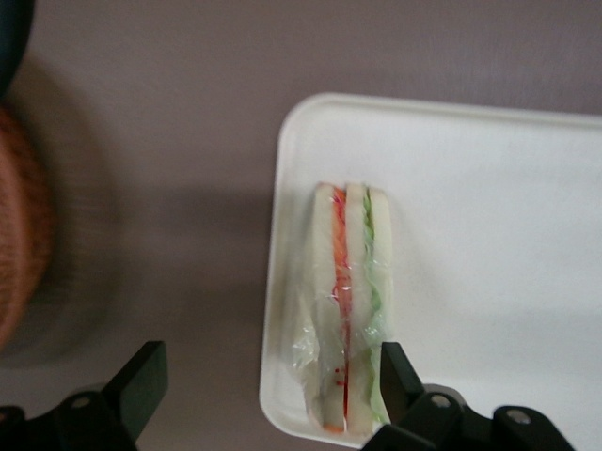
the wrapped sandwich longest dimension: 15 centimetres.
